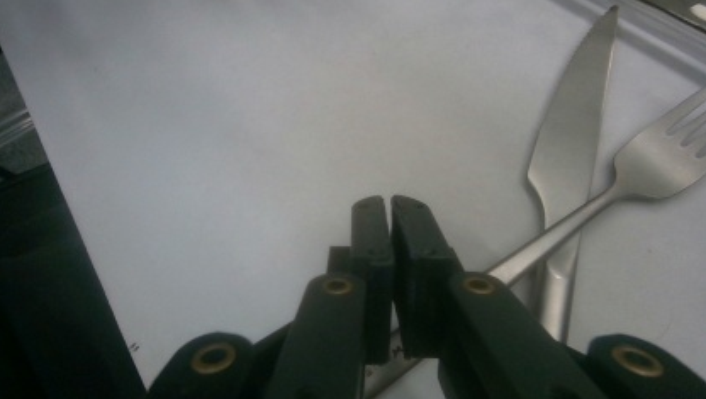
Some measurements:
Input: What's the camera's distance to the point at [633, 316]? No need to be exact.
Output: 4 inches
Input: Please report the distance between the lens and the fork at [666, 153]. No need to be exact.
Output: 5 inches
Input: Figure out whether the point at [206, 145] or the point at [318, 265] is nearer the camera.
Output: the point at [318, 265]
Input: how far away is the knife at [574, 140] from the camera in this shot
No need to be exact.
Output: 6 inches
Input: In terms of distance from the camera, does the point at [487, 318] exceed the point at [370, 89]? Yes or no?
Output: no
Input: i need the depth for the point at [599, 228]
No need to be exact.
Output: 5 inches
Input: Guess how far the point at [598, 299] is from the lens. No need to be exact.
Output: 5 inches
